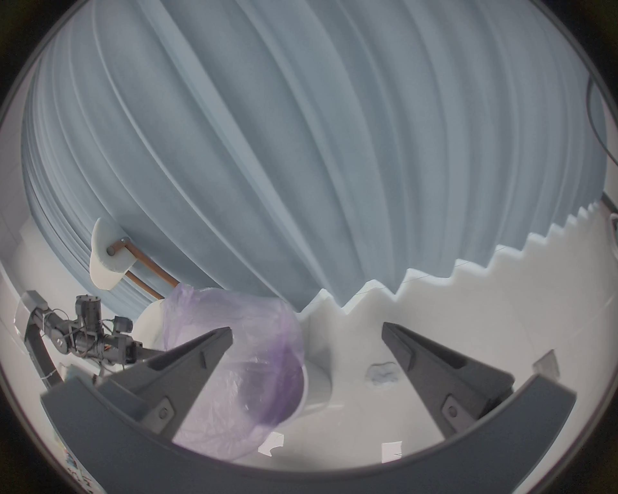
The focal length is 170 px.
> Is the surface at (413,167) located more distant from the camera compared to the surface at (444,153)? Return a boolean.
True
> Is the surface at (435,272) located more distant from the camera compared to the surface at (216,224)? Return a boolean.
True
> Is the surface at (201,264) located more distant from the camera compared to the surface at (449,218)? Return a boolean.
True
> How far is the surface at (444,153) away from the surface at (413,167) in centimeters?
The distance is about 7.5 cm.
